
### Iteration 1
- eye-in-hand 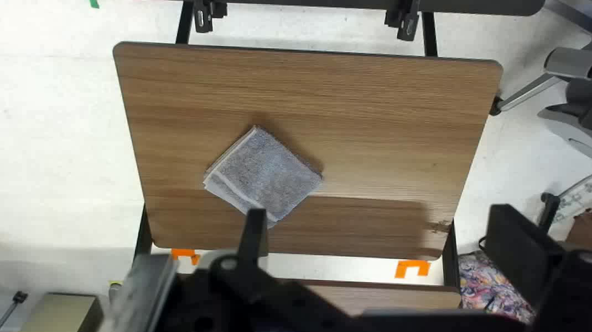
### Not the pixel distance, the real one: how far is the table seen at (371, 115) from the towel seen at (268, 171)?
205mm


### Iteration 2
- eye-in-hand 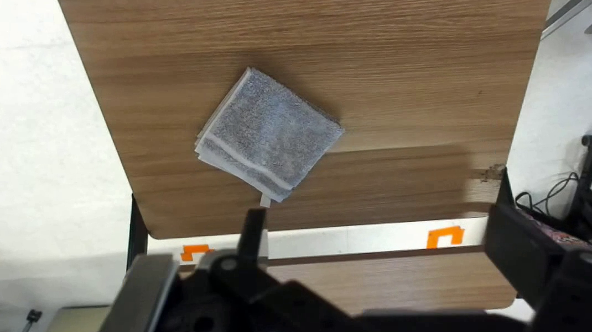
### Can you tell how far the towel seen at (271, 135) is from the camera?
587mm

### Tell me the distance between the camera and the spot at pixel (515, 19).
522mm

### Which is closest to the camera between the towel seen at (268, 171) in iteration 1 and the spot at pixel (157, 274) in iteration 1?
the spot at pixel (157, 274) in iteration 1

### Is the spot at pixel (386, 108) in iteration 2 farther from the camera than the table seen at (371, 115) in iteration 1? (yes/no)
no

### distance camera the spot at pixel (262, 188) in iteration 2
614mm

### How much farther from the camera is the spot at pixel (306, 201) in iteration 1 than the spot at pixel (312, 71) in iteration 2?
228mm

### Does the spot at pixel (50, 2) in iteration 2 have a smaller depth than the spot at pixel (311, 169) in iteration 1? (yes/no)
no

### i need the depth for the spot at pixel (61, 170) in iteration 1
1696mm

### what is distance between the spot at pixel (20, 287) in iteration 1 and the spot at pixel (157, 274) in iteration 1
2532mm

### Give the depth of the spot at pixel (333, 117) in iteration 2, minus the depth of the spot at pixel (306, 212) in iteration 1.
-210mm

